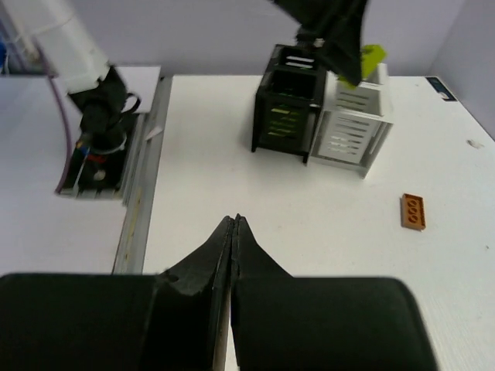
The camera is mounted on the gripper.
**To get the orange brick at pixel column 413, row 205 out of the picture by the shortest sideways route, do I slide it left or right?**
right

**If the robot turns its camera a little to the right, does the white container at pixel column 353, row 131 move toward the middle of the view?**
yes

